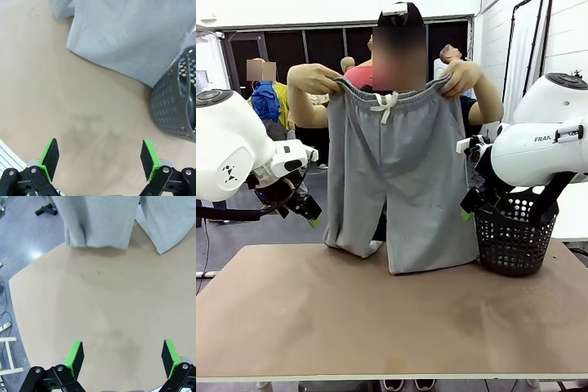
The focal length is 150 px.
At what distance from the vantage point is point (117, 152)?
0.405m

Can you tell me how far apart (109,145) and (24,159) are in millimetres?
257

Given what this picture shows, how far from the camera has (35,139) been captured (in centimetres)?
39.0

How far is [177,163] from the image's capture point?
41.4 cm

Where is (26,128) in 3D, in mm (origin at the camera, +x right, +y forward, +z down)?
(-211, 393, 89)

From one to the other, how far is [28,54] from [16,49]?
2.19 inches

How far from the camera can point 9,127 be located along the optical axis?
0.388 m

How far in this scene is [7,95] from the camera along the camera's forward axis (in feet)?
1.329

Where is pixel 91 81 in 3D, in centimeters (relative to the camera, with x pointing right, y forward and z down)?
(-1.9, 43.6, -4.8)

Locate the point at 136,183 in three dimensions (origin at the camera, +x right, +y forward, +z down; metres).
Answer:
(0.117, 0.391, 0.263)

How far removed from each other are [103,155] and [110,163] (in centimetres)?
3.3

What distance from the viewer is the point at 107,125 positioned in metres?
0.416

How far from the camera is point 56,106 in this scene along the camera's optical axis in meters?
0.413

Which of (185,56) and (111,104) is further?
(111,104)

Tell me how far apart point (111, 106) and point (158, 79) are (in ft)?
0.510

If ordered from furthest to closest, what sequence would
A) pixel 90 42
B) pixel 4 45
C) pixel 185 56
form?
pixel 4 45
pixel 90 42
pixel 185 56

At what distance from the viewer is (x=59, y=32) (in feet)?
1.510

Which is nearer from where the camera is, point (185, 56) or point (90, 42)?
point (185, 56)

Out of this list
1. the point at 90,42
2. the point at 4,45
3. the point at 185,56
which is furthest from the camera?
the point at 4,45

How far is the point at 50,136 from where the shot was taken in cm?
39.5

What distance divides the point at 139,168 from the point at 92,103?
0.243m

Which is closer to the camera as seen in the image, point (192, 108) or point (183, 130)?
point (183, 130)

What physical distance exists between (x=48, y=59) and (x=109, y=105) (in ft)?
0.776
